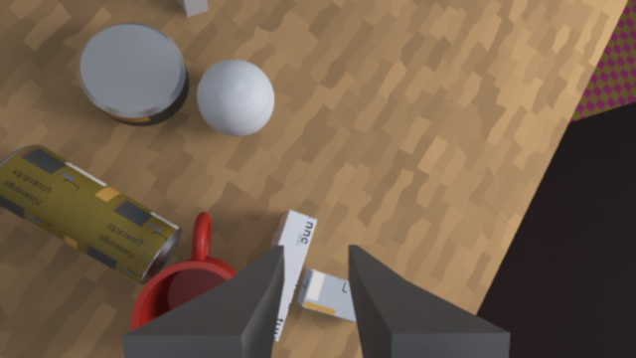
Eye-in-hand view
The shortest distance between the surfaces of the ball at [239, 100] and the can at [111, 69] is 0.013m.
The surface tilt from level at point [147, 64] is 0°.
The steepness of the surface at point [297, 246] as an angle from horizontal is 0°.
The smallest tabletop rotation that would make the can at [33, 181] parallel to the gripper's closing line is 31°.
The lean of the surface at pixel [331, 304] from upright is 90°.
